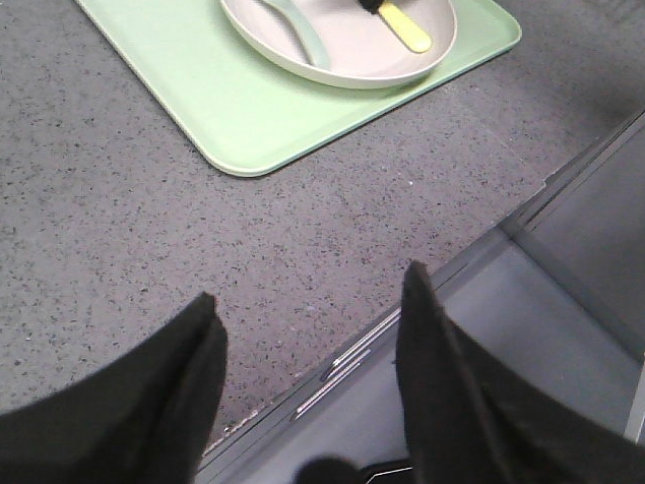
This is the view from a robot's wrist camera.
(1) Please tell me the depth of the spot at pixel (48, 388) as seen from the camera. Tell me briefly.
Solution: Maybe 0.269 m.
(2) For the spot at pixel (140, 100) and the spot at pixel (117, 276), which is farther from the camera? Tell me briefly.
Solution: The more distant is the spot at pixel (140, 100).
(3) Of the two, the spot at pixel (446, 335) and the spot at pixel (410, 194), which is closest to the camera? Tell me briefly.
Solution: The spot at pixel (446, 335) is in front.
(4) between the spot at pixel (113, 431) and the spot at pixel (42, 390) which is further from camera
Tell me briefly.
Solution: The spot at pixel (42, 390) is the farther one.
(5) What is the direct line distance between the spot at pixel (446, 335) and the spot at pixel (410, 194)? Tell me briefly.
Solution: ~0.297 m
